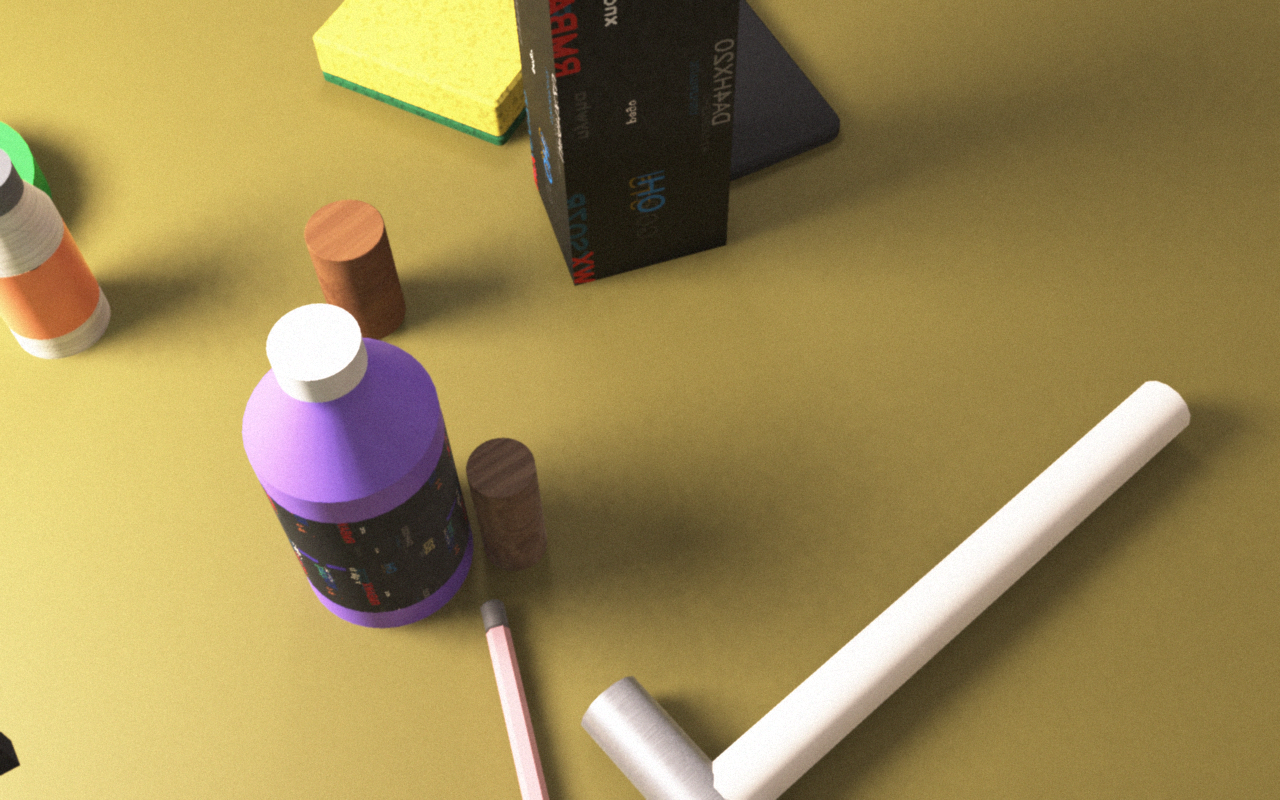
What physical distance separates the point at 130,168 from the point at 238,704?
293 millimetres

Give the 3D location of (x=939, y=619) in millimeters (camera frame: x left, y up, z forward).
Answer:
(-113, -83, 529)

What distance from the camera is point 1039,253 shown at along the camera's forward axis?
654mm

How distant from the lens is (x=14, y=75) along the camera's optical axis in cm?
72.9

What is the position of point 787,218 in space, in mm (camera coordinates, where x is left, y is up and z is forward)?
(-70, 86, 668)

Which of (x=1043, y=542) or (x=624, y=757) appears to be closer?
(x=624, y=757)

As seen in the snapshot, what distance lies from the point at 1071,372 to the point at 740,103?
210mm

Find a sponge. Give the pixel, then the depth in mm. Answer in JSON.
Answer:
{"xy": [431, 60], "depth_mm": 688}

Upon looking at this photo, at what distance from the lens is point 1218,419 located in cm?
60.3

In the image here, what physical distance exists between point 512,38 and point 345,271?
174mm

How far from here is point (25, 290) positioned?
1.935 feet

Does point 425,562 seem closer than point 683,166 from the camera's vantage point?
Yes

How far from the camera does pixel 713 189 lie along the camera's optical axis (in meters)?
0.622

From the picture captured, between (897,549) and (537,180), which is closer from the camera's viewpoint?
(897,549)

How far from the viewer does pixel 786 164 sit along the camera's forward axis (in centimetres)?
68.7

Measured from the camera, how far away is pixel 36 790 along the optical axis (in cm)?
52.4

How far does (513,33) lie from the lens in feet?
2.287

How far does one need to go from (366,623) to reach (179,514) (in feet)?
0.325

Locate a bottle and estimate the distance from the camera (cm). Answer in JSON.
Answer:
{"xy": [359, 470], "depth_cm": 46.8}
